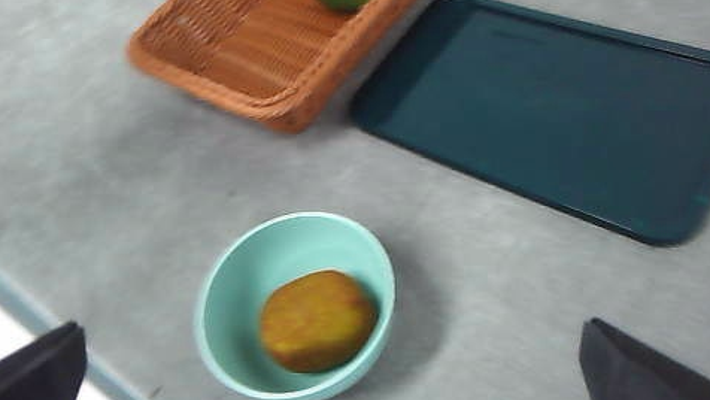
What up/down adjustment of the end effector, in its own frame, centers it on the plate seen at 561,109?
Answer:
2.2 in down.
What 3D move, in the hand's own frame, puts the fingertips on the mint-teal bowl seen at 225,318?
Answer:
2.6 in left; 6.3 in down; 10.1 in forward.
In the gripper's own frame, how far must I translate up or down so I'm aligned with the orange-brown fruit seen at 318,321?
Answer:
5.8 in down.
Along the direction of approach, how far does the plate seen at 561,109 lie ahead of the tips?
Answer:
14.5 in.
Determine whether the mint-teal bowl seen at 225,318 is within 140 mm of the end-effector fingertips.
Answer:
No.
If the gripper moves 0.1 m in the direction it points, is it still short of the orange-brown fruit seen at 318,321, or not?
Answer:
Yes.
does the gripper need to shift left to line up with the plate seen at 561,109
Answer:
No.
